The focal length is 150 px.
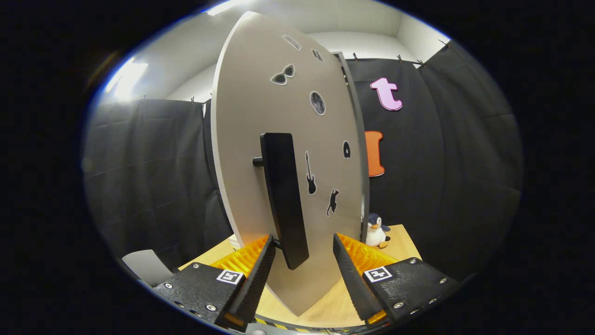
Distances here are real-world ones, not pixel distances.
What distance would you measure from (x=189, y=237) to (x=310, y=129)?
1.20 metres

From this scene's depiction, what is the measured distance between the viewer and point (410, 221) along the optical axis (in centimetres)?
76.7

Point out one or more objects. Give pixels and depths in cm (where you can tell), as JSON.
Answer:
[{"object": "door handle", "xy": [283, 197]}, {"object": "cabinet door", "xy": [251, 107]}, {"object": "toy penguin", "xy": [376, 230], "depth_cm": 58.7}]

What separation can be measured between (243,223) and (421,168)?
95.8 cm

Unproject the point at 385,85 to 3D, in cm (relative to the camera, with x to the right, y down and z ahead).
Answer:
(50.4, -61.6, 67.5)

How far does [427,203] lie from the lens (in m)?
0.70

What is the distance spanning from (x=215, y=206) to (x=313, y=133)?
1136 millimetres

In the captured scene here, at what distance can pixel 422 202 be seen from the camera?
720 mm

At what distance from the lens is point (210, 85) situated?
3.383 ft

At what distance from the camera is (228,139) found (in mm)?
114

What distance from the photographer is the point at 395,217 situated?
804 millimetres

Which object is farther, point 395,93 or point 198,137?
point 198,137

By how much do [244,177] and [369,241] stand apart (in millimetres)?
689

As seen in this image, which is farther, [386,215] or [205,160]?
[205,160]

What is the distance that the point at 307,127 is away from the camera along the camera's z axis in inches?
7.79

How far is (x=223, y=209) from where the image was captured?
1075mm

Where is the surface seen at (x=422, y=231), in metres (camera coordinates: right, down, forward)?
(0.837, 0.465, 0.732)

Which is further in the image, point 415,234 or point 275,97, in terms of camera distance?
point 415,234
